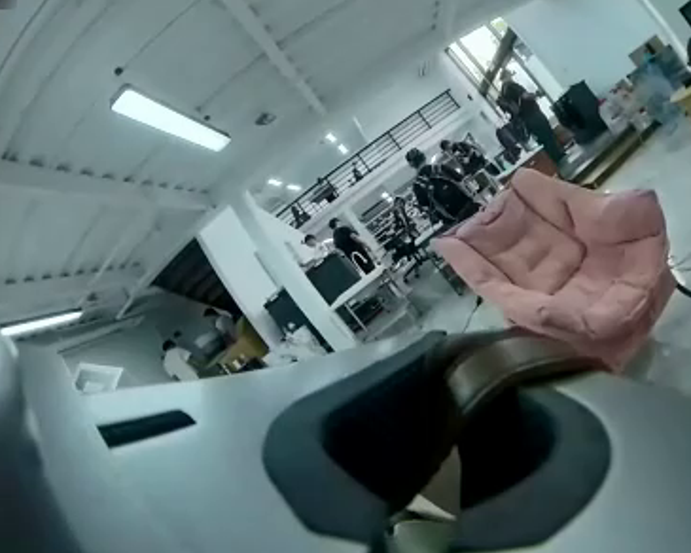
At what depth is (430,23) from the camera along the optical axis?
2.456m

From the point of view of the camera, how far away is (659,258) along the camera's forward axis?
19.86 inches

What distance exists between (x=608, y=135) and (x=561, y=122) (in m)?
0.927

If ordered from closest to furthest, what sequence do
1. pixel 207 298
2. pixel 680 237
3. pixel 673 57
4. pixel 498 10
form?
1. pixel 680 237
2. pixel 673 57
3. pixel 498 10
4. pixel 207 298

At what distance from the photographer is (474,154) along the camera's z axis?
405.3cm

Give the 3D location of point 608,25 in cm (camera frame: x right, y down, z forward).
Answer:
(304.7, -300.4, 157.9)

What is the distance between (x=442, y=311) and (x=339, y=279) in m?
1.337

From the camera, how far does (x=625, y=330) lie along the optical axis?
54.1cm

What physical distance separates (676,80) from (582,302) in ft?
10.679

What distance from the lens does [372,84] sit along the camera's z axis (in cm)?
293.6

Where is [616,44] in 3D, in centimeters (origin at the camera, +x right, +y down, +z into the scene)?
(322.1, -280.7, 167.8)

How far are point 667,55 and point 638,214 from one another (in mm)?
3220

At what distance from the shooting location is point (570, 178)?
2393 mm

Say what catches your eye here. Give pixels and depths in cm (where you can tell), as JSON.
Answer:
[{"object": "strap", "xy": [498, 364]}, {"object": "pink chair", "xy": [568, 258], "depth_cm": 88.9}]

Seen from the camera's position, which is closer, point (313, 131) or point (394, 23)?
point (394, 23)

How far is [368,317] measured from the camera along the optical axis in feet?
12.075

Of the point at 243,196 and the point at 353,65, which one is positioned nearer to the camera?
the point at 353,65

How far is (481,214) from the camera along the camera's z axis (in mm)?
1127
